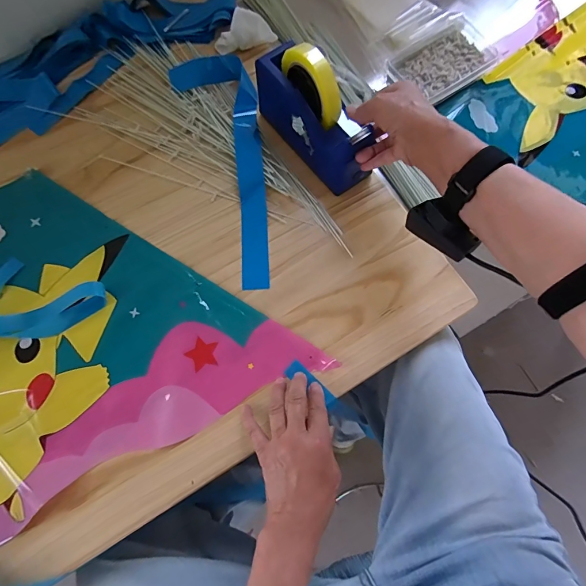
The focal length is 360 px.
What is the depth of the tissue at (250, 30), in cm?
60.7
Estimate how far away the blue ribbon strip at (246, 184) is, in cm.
54.2
